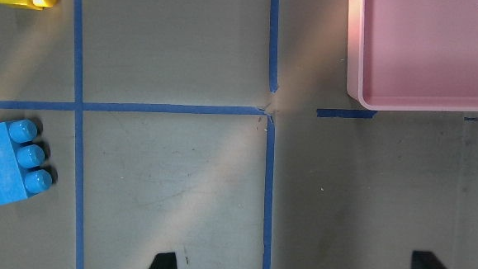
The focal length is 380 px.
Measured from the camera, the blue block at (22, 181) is 45.3 cm away.
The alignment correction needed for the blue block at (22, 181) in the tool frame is 30.4 cm left and 4.9 cm down.
